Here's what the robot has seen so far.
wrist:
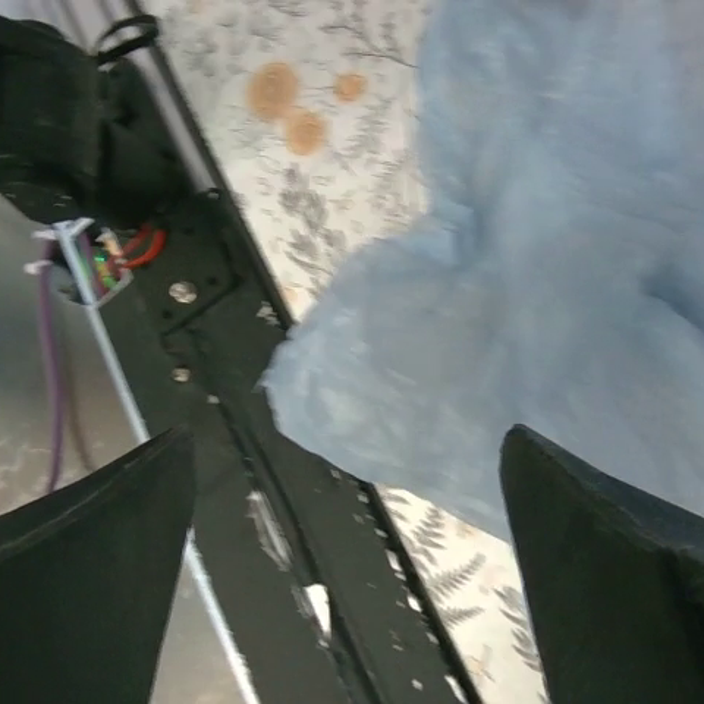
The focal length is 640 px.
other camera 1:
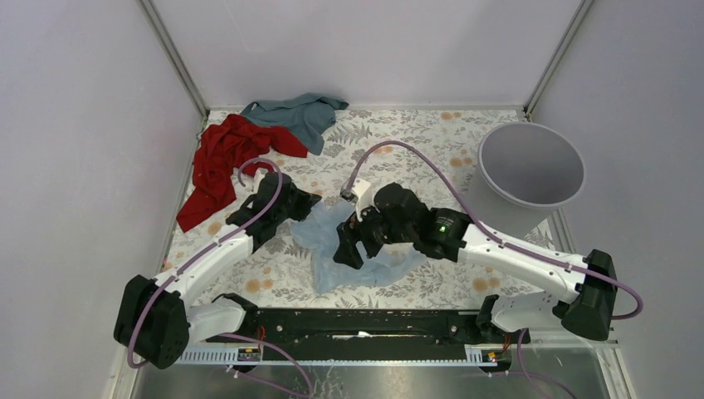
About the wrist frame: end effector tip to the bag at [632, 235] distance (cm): 22.1
